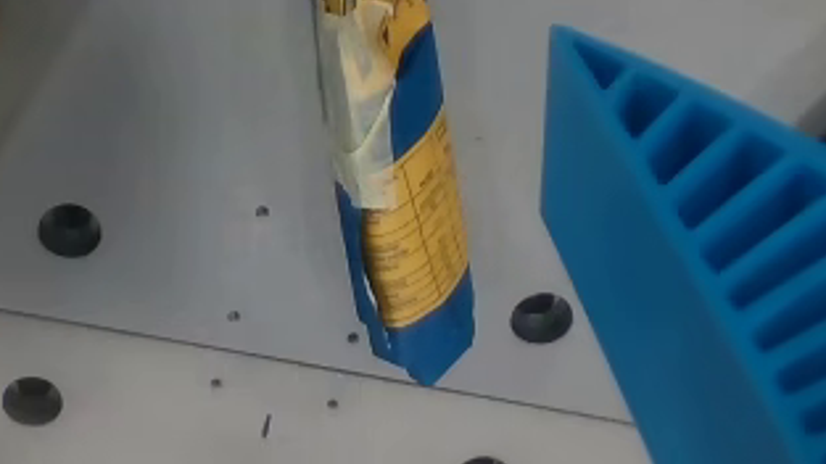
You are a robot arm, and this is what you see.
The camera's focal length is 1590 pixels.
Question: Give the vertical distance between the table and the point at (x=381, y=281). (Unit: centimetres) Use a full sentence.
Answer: Relative to the table, the height of the point at (x=381, y=281) is 3.5 centimeters.

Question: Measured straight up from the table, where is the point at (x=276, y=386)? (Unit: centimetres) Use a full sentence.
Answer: Measured up from the table, the point at (x=276, y=386) is at 0.0 centimeters.

